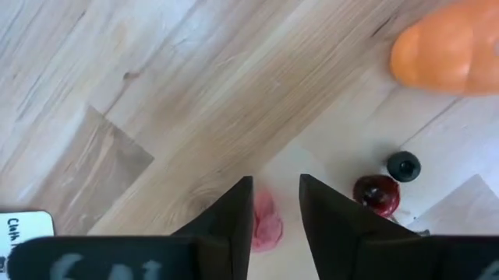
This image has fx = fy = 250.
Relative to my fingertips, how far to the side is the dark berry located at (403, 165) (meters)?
From here, 0.068 m right.
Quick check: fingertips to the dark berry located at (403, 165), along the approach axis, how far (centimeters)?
Around 2.0 cm to go.
